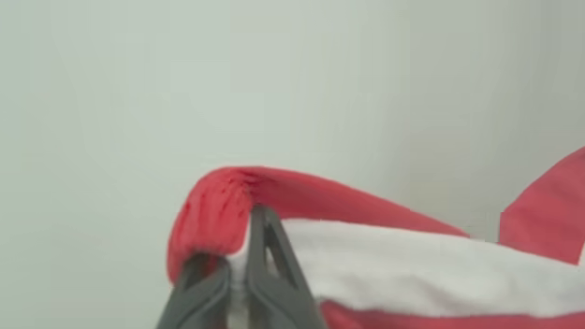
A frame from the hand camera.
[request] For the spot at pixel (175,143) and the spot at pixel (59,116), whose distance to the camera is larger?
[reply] the spot at pixel (175,143)
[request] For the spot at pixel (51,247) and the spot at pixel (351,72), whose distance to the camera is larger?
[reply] the spot at pixel (351,72)
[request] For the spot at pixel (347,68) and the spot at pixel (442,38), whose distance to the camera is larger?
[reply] the spot at pixel (442,38)
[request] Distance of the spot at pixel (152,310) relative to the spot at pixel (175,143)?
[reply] about 196 millimetres
